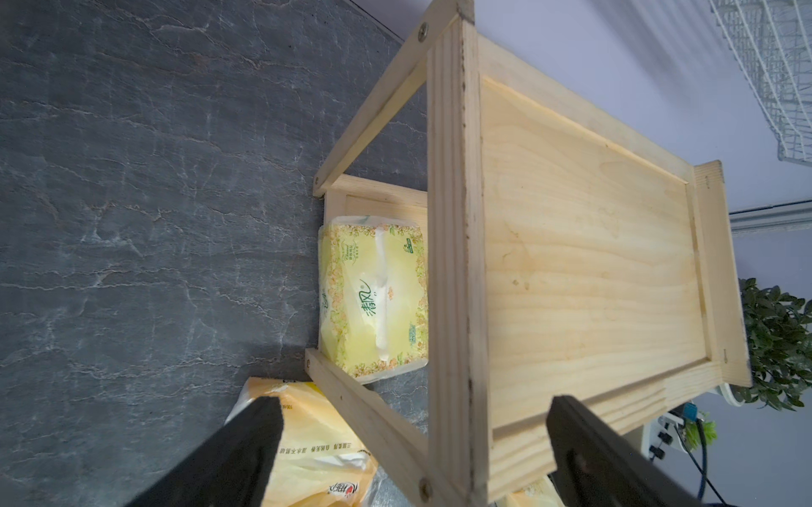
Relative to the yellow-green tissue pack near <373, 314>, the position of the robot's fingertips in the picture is lower.
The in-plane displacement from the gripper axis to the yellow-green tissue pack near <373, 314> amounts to 0.031 meters left and 0.071 meters down.
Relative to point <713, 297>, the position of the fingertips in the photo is lower.
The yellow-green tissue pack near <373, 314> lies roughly 0.156 meters from the fingertips.
